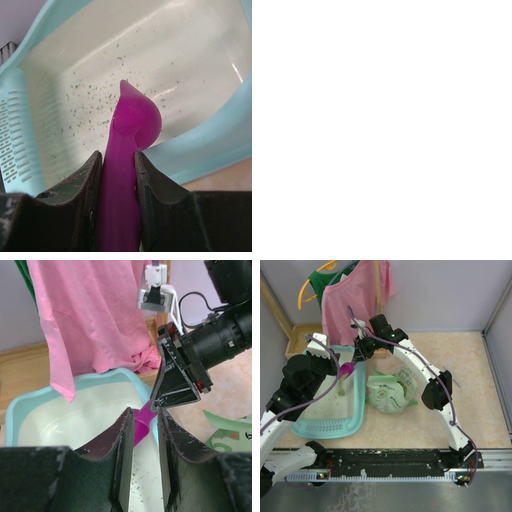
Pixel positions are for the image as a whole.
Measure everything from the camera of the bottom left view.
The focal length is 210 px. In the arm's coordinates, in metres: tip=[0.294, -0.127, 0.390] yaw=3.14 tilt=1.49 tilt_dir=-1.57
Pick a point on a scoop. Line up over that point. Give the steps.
Scoop: pixel (143, 420)
Where the gripper would land: (156, 492)
Error right in the picture ≈ -0.015 m
Error up in the picture ≈ 0.080 m
Picture right, in the arm's axes = (cos(yaw), sin(yaw)) = (cos(3.14), sin(3.14)) = (-1.000, 0.002)
Picture up, in the arm's axes = (-sin(yaw), cos(yaw)) = (-0.002, -1.000)
Move = error right * picture right + error up * picture up = -0.015 * (-1.000, 0.002) + 0.080 * (-0.002, -1.000) = (0.015, -0.080) m
New position = tip + move = (0.294, -0.127) + (0.015, -0.080) = (0.309, -0.207) m
Distance to move = sqrt(0.015^2 + (-0.080)^2) = 0.081 m
Lined up before the move (within 0.02 m)? 0.081 >= 0.02, so no
